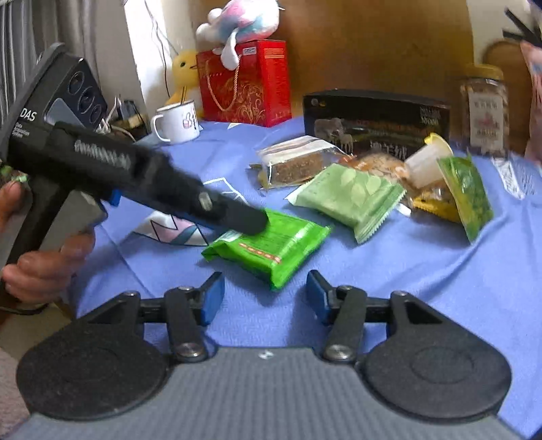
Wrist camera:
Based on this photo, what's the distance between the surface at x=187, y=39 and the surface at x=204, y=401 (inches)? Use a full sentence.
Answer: The direct distance between the surface at x=187, y=39 and the surface at x=204, y=401 works out to 35.4 in.
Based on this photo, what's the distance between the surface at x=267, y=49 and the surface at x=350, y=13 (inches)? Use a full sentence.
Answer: The direct distance between the surface at x=267, y=49 and the surface at x=350, y=13 works out to 7.8 in.
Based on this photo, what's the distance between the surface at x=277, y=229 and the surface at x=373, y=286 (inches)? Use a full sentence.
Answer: The direct distance between the surface at x=277, y=229 and the surface at x=373, y=286 works out to 3.0 in.
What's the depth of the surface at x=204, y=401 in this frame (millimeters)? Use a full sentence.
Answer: Seen from the camera, the surface at x=204, y=401 lies at a depth of 40 mm.
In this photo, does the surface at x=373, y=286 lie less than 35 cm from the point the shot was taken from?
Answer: Yes.
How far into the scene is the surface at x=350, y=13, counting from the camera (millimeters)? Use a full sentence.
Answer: The z-distance from the camera to the surface at x=350, y=13 is 368 mm.
